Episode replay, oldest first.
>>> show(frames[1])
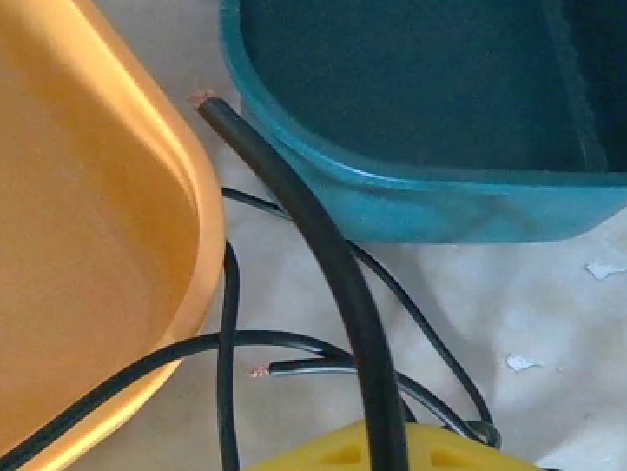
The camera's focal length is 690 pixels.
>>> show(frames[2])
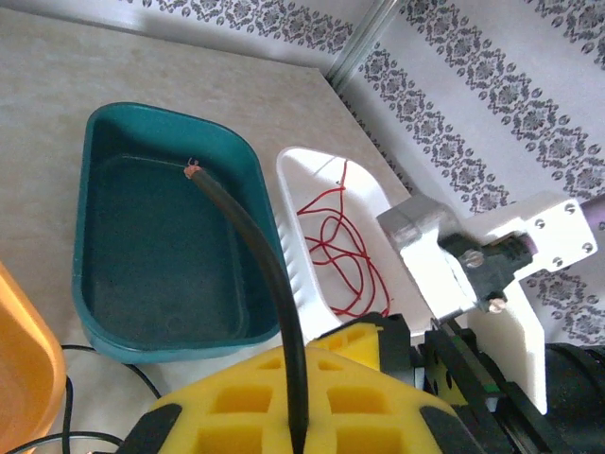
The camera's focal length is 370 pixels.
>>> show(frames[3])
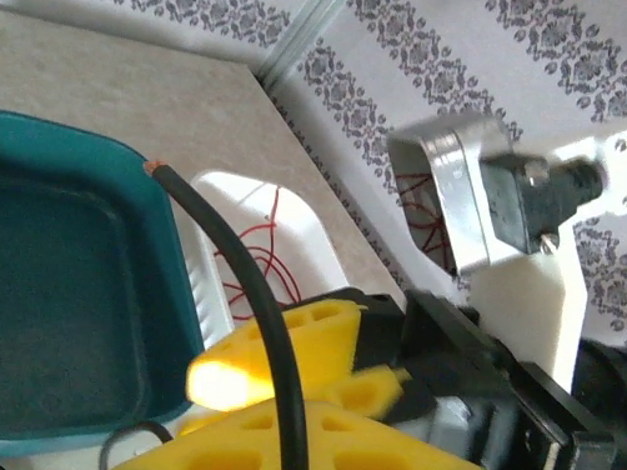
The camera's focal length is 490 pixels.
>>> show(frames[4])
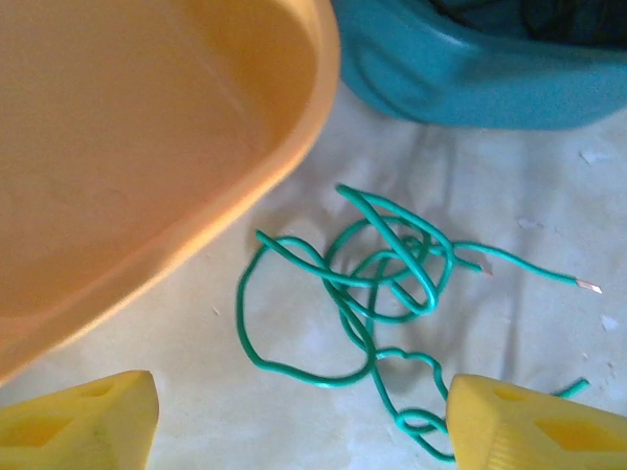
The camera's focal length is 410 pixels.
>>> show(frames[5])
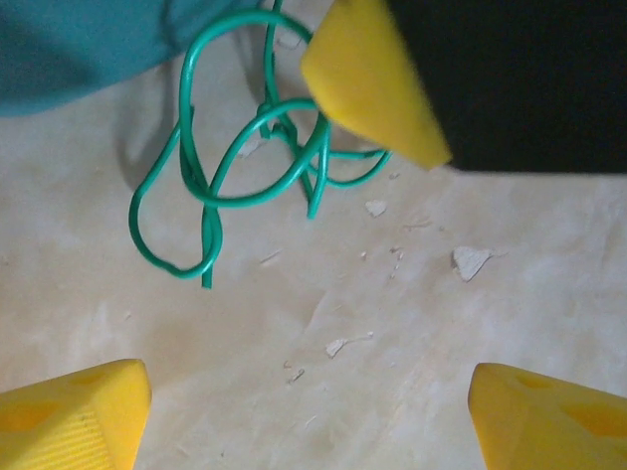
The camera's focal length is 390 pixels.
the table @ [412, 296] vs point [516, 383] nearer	Point [516, 383]
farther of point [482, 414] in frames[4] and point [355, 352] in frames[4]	Point [355, 352] in frames[4]
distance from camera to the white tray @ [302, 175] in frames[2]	19.3 in
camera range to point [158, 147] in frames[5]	5.6 in
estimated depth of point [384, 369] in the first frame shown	2.4 in
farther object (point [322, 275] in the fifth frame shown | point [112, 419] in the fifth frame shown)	Point [322, 275] in the fifth frame shown
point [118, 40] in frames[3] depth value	24.5 in
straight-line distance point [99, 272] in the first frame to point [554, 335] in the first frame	5.9 in
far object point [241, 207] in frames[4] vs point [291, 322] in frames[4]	Point [291, 322] in frames[4]
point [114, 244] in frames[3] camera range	16.4 in
